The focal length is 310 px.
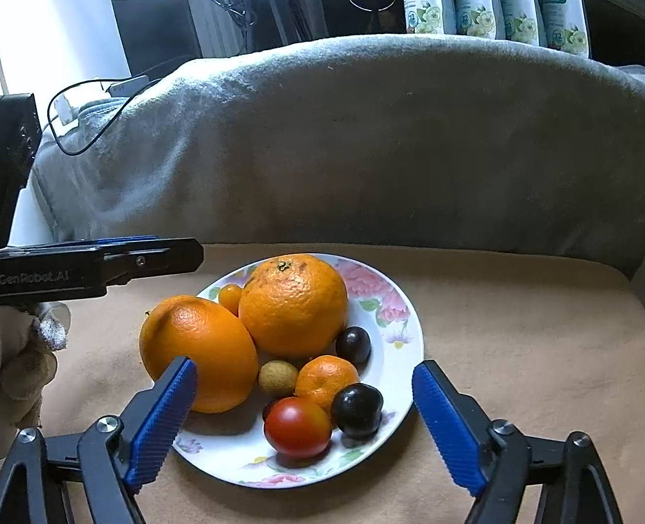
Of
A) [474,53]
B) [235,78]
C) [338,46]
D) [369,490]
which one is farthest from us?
[235,78]

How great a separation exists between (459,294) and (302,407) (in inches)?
5.87

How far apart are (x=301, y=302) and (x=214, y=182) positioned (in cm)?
14.5

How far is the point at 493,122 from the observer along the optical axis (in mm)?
175

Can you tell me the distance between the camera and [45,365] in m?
0.117

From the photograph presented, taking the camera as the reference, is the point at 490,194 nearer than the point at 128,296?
Yes

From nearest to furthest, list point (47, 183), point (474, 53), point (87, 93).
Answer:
point (474, 53), point (87, 93), point (47, 183)

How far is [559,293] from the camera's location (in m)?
0.198

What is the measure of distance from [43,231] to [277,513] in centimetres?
58.0

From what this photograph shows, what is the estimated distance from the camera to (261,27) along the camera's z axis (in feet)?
0.924

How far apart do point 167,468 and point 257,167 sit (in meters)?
0.233

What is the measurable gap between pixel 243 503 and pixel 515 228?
275 millimetres

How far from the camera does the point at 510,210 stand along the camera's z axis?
0.212 metres

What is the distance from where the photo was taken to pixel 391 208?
0.793 ft

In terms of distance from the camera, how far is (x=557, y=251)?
217mm

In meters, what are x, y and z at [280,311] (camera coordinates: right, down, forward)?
(-0.024, 0.028, 0.174)

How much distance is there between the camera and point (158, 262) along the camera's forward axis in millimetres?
138

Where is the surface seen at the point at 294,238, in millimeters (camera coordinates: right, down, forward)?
(-25, -21, 282)

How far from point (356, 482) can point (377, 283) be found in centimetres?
13.2

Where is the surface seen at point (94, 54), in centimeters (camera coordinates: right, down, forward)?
(-46.6, -45.3, 40.4)

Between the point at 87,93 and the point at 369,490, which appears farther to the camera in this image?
the point at 87,93

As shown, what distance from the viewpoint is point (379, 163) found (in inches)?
8.68

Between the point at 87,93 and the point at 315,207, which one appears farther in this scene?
the point at 87,93
